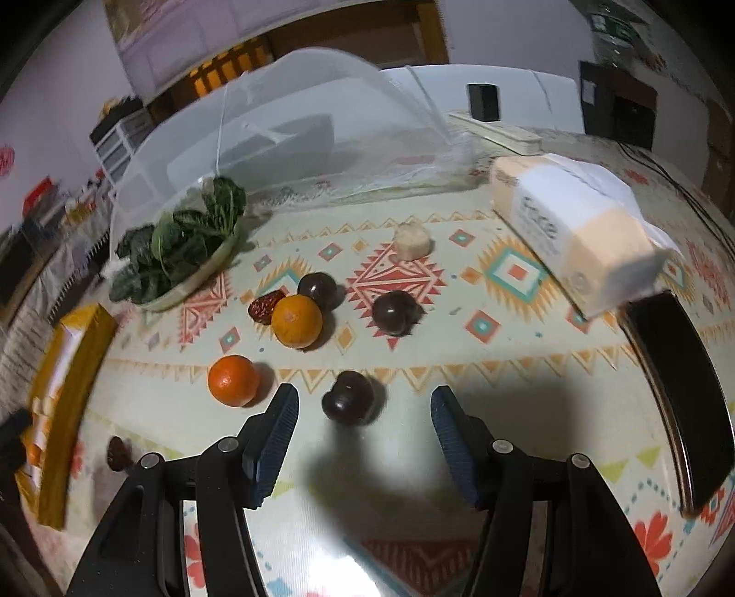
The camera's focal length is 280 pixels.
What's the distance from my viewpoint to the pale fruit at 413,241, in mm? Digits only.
203
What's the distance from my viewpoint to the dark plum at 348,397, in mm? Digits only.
132
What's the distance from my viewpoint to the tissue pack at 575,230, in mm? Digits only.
125
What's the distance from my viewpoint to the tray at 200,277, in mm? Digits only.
254
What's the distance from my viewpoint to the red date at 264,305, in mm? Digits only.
197
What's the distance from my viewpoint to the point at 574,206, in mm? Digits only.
129
